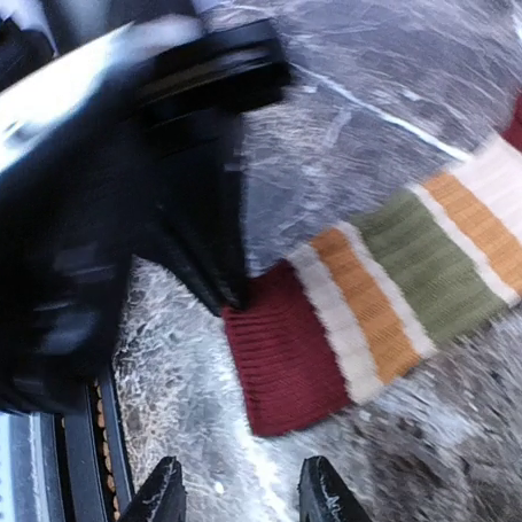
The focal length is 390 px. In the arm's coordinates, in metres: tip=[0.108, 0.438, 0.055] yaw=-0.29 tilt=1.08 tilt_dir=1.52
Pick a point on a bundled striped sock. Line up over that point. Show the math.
Bundled striped sock: pixel (366, 301)
Going straight down, the gripper lands at: (297, 483)
Error right in the image ≈ 0.035 m
Error up in the image ≈ 0.069 m
Image right, in the arm's axes = (cos(yaw), sin(yaw)) = (cos(-0.29), sin(-0.29)) = (0.958, -0.286)
Image up, in the arm's axes = (-sin(yaw), cos(yaw)) = (0.286, 0.958)
Move = error right × image right + error up × image up = 0.035 × (0.958, -0.286) + 0.069 × (0.286, 0.958) = (0.053, 0.056) m
Target = tip + move = (0.108, 0.438) + (0.053, 0.056) = (0.161, 0.494) m
Length of the move = √(0.053² + 0.056²) = 0.077 m
Lined up already (within 0.02 m)? 0.077 ≥ 0.02, so no
